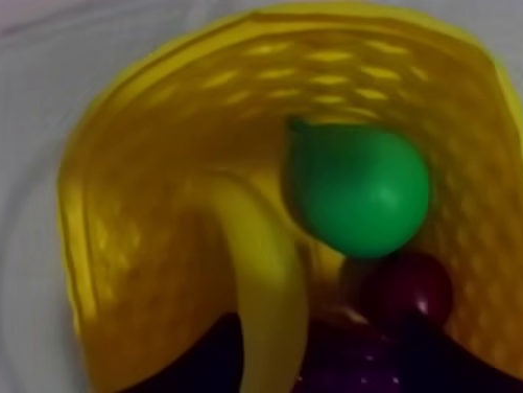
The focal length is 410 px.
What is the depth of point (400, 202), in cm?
19.9
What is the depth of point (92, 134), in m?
0.157
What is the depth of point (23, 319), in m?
0.261
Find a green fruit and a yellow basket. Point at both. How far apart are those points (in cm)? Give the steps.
Green fruit: pixel (360, 190), depth ~ 19.8 cm
Yellow basket: pixel (353, 62), depth ~ 18.0 cm
Difference in the image plane ~ 6.0 cm
Depth difference = 19.8 - 18.0 = 1.8 cm
Distance = sqrt(difference in the image plane**2 + depth difference**2) = sqrt(6.0**2 + 1.8**2) = 6.3 cm
